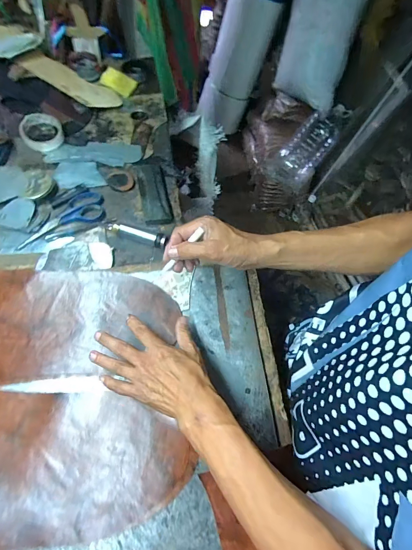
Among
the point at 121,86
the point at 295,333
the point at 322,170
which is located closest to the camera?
the point at 295,333

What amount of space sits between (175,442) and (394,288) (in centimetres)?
31.8

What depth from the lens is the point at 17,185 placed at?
0.58m

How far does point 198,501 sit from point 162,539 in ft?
0.18

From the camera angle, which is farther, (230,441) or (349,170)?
(349,170)

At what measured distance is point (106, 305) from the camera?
0.48 meters

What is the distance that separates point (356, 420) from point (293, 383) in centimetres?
13.6

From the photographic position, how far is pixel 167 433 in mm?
398

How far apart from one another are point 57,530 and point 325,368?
1.165 ft

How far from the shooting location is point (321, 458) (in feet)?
1.06

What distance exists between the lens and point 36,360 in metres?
0.43

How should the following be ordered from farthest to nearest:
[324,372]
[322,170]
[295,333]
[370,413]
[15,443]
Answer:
1. [322,170]
2. [295,333]
3. [15,443]
4. [324,372]
5. [370,413]

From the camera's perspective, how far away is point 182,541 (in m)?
0.35

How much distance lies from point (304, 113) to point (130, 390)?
176.5cm

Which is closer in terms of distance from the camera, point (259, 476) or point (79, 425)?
point (259, 476)

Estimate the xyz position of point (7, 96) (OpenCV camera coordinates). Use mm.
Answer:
(-465, -420, 707)

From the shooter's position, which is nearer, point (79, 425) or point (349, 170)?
point (79, 425)

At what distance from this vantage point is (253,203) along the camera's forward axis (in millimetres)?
1713

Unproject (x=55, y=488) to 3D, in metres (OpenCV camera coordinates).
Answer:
(-0.180, 0.255, 0.360)

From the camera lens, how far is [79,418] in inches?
15.85

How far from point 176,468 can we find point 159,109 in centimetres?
79.8

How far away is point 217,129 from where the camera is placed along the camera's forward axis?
3.093 ft

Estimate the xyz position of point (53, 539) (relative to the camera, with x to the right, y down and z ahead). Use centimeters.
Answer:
(-17.1, 29.6, 33.8)
